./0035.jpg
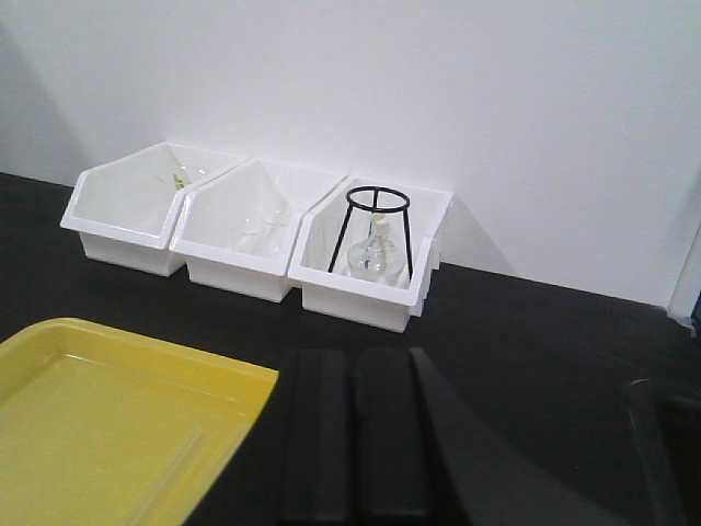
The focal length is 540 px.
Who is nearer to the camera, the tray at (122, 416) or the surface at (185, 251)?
The tray at (122, 416)
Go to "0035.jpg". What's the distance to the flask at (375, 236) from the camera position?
69.0 cm
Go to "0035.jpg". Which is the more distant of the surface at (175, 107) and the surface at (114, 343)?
The surface at (175, 107)
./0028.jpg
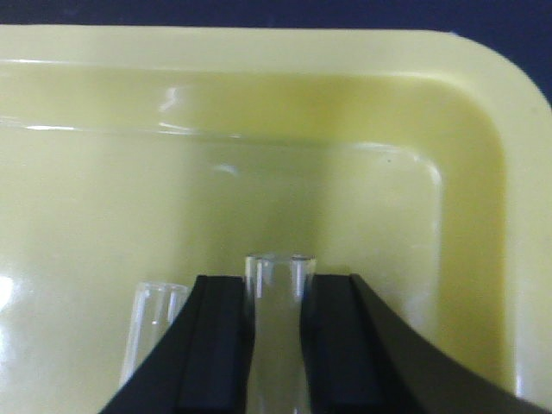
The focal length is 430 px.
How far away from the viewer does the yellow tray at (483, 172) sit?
11.8 cm
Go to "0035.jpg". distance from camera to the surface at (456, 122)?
72.8 cm
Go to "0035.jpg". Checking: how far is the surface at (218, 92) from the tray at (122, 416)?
50.6 cm
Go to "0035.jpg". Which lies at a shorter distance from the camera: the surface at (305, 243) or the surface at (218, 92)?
The surface at (305, 243)
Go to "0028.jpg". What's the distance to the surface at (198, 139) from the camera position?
15.5 cm
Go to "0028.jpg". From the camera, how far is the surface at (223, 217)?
14.7 cm
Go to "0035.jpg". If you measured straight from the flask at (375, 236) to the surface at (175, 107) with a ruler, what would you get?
39.8 cm
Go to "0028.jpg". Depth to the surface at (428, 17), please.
15.0 cm
